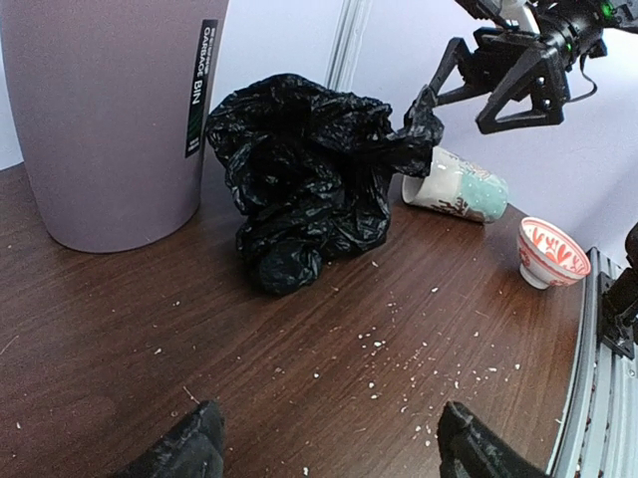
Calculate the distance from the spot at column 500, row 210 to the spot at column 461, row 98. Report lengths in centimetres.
That's roughly 20 cm.

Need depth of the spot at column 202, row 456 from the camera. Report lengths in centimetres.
8 cm or so.

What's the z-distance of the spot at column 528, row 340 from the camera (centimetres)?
Somewhere near 30 cm.

